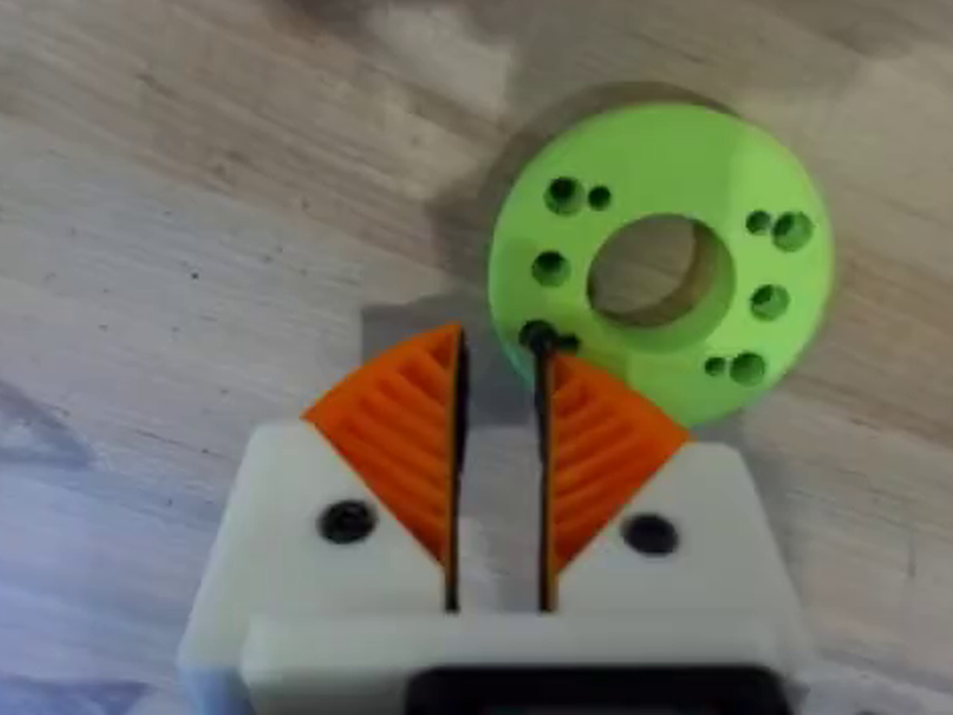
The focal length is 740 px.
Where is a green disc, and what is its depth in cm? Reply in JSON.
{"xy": [669, 159], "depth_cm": 18.6}
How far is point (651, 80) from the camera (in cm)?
19.9
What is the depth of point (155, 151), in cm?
20.8
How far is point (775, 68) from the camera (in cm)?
19.8
